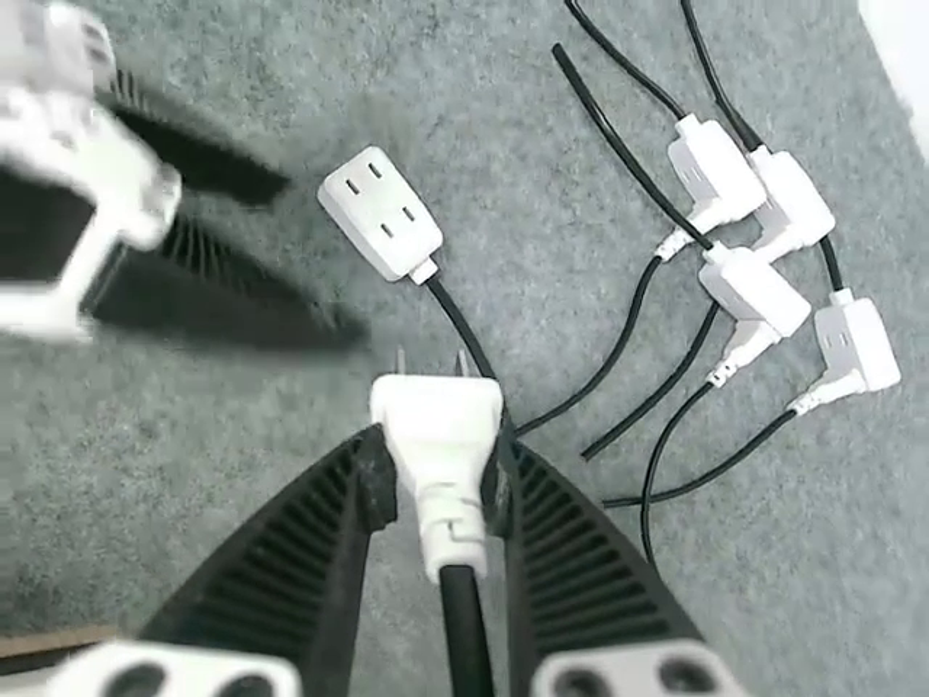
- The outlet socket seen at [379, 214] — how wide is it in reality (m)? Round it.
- 0.03 m
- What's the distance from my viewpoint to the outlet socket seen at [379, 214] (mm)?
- 266 mm
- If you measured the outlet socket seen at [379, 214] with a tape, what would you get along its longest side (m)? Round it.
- 0.05 m
